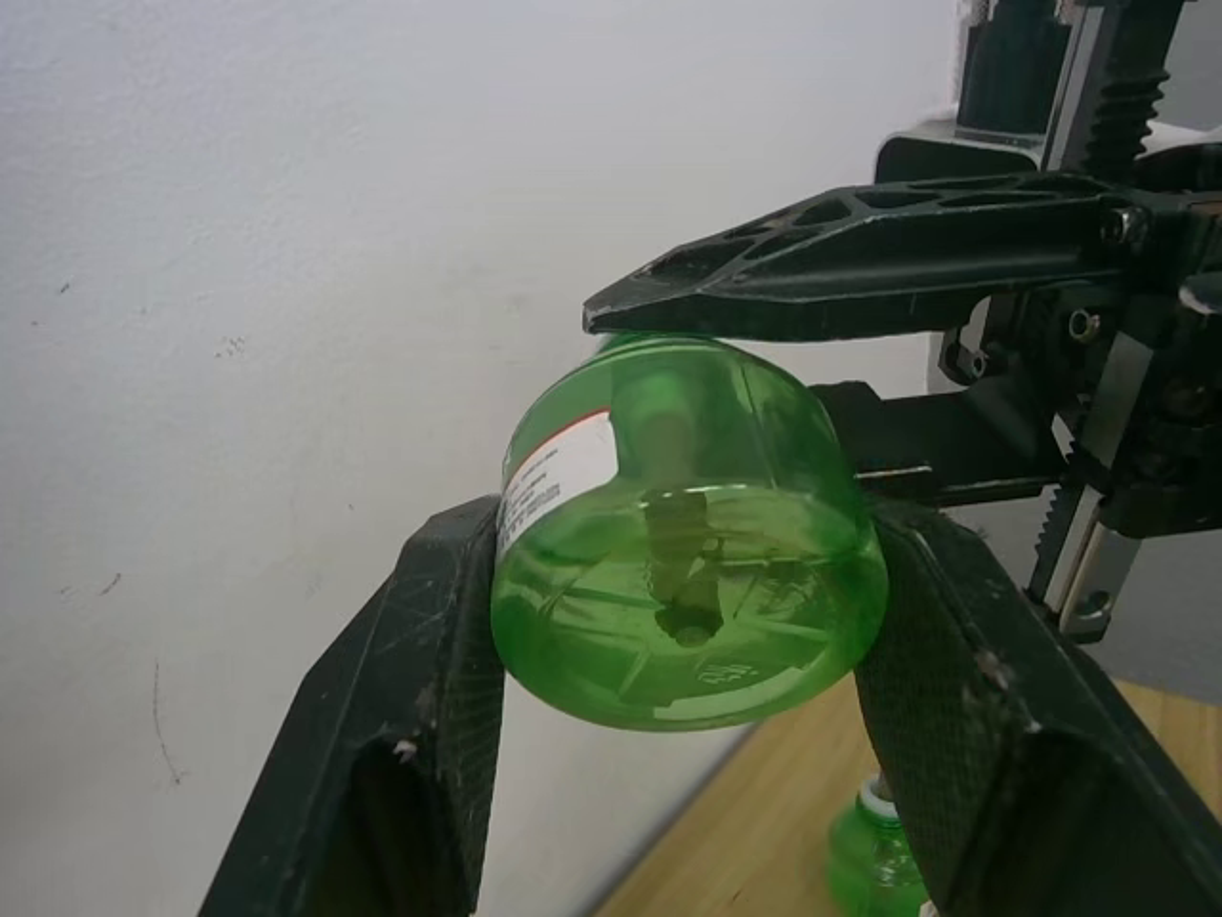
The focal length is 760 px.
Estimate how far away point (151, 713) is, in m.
0.17
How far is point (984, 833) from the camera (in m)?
0.06
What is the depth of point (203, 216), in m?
0.17
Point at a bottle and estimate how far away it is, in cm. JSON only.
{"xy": [690, 581], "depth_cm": 7.4}
